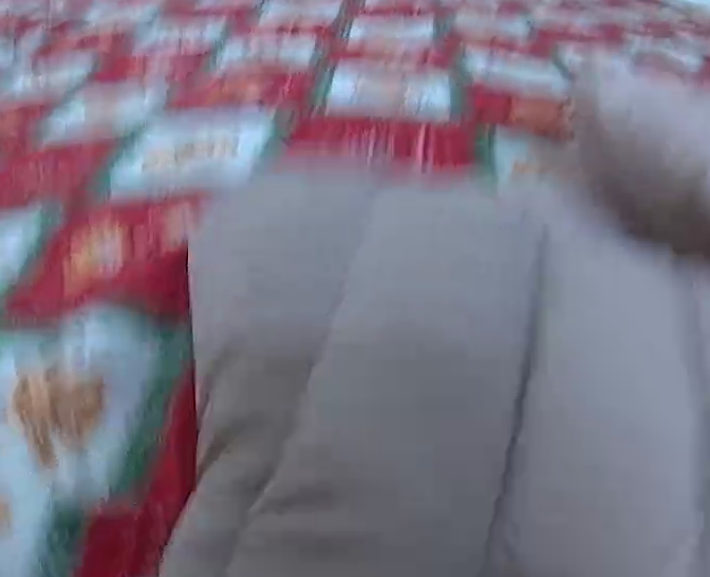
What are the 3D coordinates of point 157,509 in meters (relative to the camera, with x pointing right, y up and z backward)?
(-0.049, -0.054, -0.150)

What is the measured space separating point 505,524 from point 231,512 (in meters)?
0.05

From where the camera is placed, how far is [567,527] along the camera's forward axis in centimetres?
11.6

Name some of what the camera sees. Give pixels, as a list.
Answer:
- coat (652, 462)

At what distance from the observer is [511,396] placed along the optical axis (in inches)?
5.41

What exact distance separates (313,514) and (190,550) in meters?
0.03

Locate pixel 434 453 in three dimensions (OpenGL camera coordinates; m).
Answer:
(0.016, -0.032, -0.125)

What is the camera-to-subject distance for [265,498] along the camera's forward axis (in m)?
0.12

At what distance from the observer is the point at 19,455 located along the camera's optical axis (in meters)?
0.16

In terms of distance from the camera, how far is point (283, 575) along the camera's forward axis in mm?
105

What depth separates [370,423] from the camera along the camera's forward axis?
5.04 inches

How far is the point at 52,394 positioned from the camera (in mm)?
181

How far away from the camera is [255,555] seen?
108 mm

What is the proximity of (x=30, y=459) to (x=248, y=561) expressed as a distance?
0.09 meters
